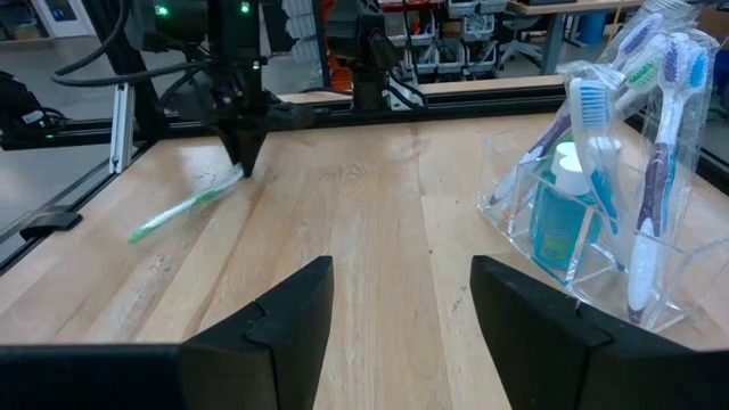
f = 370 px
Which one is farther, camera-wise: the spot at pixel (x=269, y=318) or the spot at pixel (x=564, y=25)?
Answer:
the spot at pixel (x=564, y=25)
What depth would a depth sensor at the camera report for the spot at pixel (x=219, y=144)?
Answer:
approx. 0.581 m
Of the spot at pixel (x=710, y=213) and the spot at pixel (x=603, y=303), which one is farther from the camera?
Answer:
the spot at pixel (x=710, y=213)
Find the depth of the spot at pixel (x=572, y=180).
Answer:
approx. 0.263 m
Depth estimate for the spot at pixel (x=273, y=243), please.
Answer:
approx. 0.367 m
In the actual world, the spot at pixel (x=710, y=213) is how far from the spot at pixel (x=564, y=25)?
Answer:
approx. 2.314 m
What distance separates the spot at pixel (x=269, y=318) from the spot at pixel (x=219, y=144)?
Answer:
approx. 0.569 m
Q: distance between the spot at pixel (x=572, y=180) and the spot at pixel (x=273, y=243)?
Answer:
approx. 0.268 m
